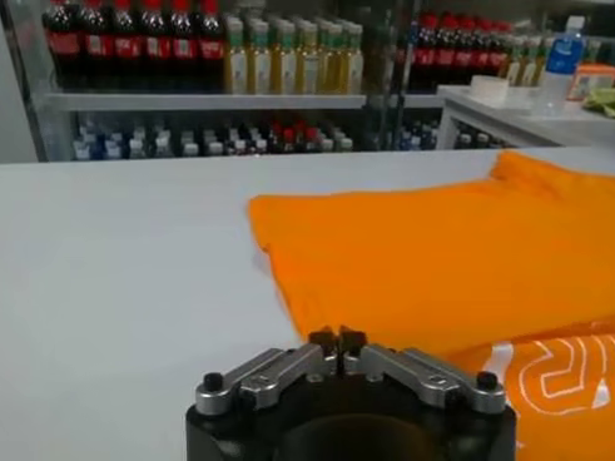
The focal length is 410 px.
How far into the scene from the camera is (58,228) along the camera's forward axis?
0.366 m

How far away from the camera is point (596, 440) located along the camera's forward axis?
208mm

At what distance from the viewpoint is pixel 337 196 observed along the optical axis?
456mm

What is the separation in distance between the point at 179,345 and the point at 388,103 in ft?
3.715

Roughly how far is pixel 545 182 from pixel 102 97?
1.031 metres

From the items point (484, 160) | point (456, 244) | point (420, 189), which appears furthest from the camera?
point (484, 160)

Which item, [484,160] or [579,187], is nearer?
[579,187]

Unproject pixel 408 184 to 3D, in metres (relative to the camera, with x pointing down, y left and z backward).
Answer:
(-0.056, -0.125, -0.508)

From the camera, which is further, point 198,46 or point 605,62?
point 605,62

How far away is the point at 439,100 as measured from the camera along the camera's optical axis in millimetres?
1357

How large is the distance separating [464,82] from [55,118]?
50.06 inches

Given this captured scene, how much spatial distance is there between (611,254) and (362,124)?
1041 millimetres

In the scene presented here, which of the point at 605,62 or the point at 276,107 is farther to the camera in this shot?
the point at 605,62

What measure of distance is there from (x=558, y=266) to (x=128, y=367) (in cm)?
35.5

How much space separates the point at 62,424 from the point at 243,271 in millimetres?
158

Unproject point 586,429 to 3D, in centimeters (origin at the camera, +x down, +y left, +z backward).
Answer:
(10.4, -14.7, -21.2)

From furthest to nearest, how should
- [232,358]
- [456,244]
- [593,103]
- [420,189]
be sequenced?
[593,103], [420,189], [456,244], [232,358]

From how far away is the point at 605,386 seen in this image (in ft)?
0.768

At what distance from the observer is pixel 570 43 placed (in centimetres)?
89.7

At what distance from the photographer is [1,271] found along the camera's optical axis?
0.310 metres

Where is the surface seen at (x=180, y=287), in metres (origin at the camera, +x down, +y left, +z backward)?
(0.043, 0.094, -0.308)

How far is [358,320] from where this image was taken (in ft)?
0.934

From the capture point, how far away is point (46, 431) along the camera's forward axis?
20.2cm
